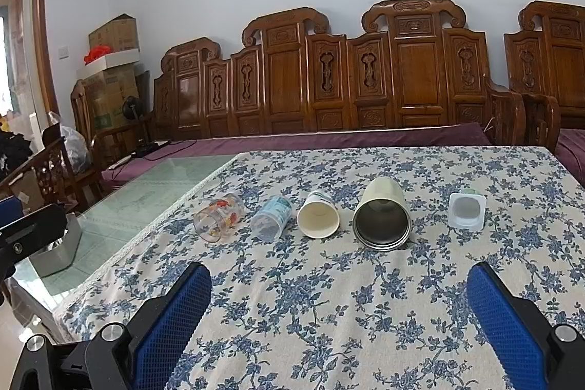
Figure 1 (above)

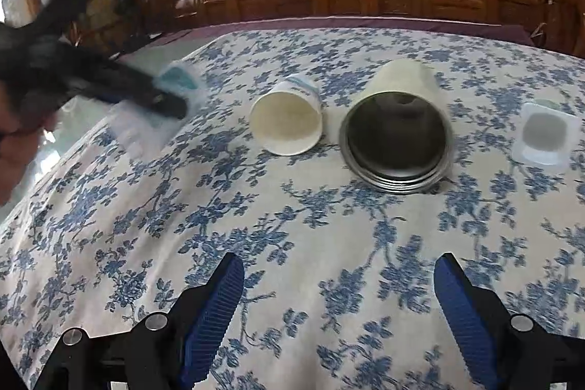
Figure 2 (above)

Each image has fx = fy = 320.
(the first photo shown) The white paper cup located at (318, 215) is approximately 7.3 centimeters in width.
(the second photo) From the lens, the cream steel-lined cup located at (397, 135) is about 26.4 centimeters away.
